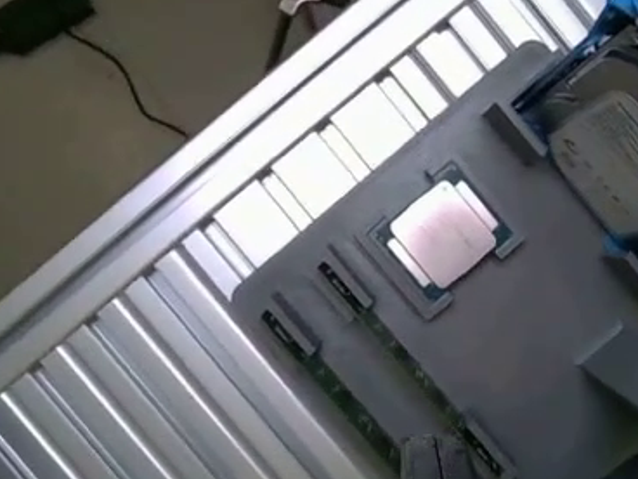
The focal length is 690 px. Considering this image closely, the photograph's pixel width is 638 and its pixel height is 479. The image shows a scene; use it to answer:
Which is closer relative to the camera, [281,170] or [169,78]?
[281,170]

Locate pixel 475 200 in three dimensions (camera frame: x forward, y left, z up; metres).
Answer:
(0.332, -0.078, 0.019)

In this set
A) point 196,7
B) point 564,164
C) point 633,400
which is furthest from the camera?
point 196,7

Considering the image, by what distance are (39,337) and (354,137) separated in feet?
0.649

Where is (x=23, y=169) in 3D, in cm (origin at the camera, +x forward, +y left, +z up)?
(121.9, 50.5, 12.0)

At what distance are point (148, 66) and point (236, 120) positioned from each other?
899 mm

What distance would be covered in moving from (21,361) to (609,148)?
311 millimetres

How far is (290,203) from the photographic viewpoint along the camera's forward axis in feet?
1.193

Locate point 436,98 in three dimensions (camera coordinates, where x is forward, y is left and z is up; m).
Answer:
(0.353, -0.061, 0.073)

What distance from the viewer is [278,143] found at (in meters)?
0.361

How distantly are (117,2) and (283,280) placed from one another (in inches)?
39.55

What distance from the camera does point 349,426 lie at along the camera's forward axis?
1.166ft

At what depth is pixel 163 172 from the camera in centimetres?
36.5

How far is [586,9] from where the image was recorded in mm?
345

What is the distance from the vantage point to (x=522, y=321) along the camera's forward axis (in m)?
0.341

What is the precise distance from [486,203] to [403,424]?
121 mm

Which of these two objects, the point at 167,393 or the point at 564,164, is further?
the point at 167,393

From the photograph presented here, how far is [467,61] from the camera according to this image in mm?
352

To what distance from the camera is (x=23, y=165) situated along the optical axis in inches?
47.99

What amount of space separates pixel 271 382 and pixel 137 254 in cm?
9.7

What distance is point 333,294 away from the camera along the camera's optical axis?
326 millimetres

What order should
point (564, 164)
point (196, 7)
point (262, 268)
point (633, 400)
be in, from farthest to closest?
1. point (196, 7)
2. point (262, 268)
3. point (564, 164)
4. point (633, 400)

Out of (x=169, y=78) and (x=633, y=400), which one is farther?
(x=169, y=78)
